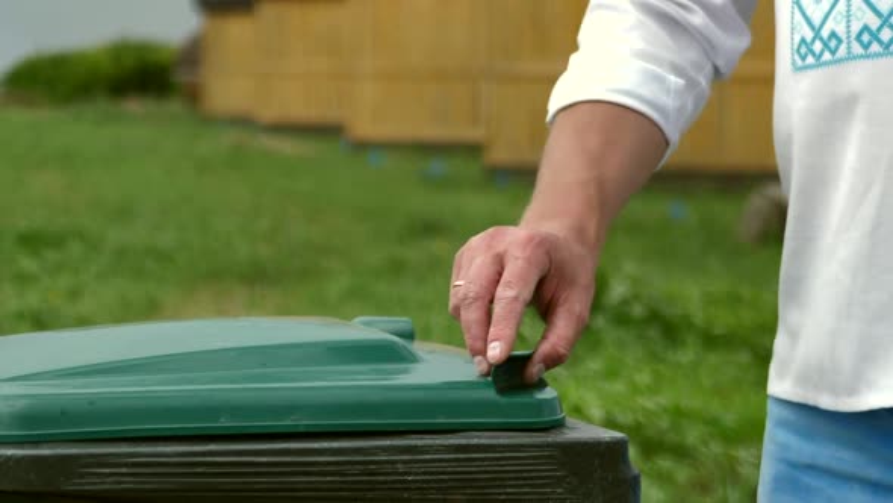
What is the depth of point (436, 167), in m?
15.164
